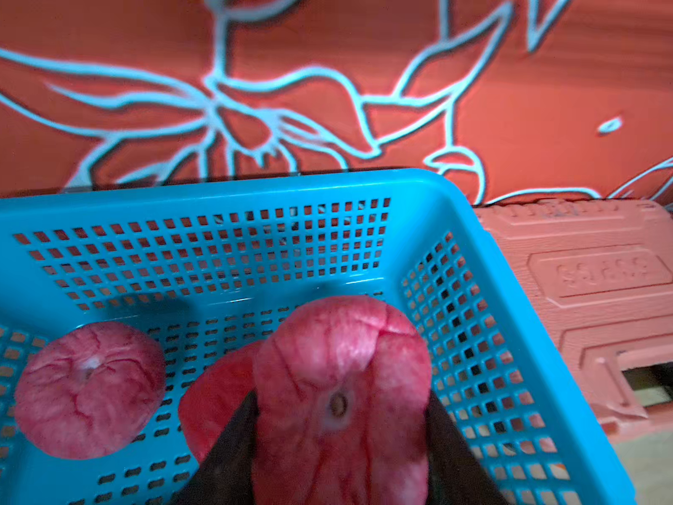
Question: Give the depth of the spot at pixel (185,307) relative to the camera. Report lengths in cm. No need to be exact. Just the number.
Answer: 25

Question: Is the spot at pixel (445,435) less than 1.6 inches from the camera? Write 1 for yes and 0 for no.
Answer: 0

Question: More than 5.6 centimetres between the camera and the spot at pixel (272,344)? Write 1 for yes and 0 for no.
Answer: 1

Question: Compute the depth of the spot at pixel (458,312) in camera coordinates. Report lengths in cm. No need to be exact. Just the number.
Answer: 20

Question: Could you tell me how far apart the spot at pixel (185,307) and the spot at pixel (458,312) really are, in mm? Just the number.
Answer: 223

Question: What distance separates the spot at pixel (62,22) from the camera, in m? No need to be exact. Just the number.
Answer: 0.14

